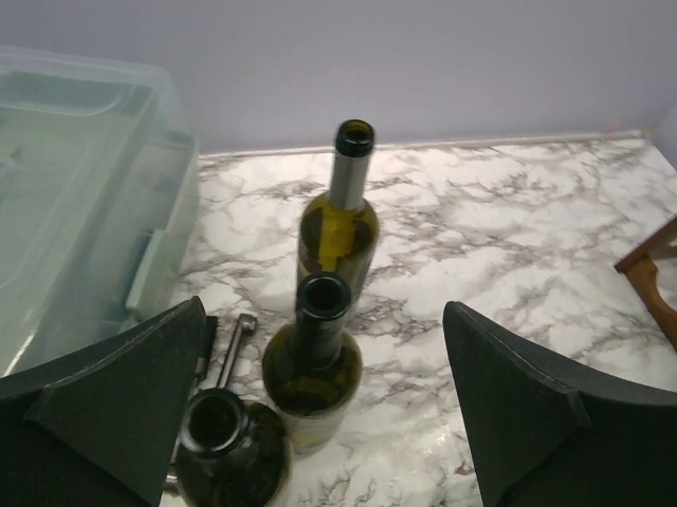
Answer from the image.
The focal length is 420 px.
Can you tell how far the dark green bottles located at (335, 226) is from the camera (centimeters)? No need to be exact. Digits only. 35
Can you tell how far the point at (410, 275) is from the camera (centimeters)? No need to be exact. Digits only. 58
Can you tell how far the point at (636, 311) is from the camera (centimeters)? No need to be exact. Digits only. 59
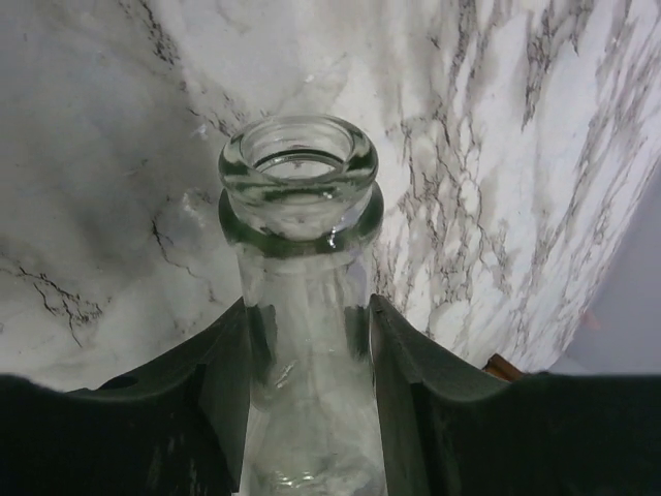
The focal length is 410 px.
Can you tell how far the point at (234, 287) is from the camera (centimeters)? No need to be exact. Digits only. 18
Can you tell how far the point at (73, 376) is from the camera (centimeters)? No need to be exact. Digits only. 16
Can you tell how far the point at (439, 269) is from the camera (centimeters)? No need to be exact. Digits only. 29
